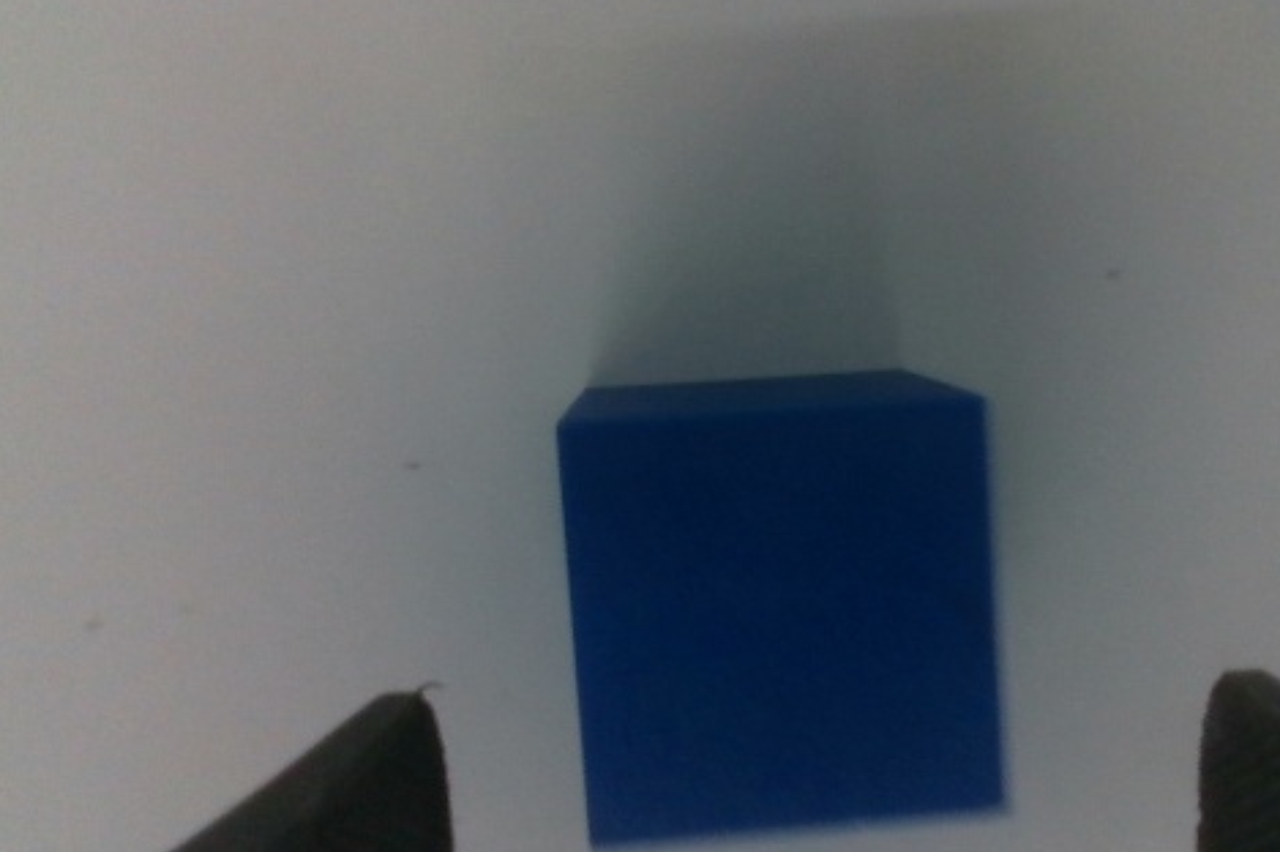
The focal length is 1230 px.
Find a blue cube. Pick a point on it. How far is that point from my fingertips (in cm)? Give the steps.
Where the fingertips would meet: at (832, 762), depth ≈ 11.9 cm
Blue cube: at (781, 610), depth ≈ 14.4 cm
Ahead = object depth - fingertip depth = 14.4 - 11.9 = 2.5 cm
Right of the fingertips ≈ -0.5 cm
Down from the fingertips ≈ -1.2 cm
Distance = √(ahead² + right² + down²) = √(2.5² + (-0.5)² + (-1.2)²) = 2.8 cm
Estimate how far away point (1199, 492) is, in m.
0.200
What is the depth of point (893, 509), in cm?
14.4
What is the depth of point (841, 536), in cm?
14.4
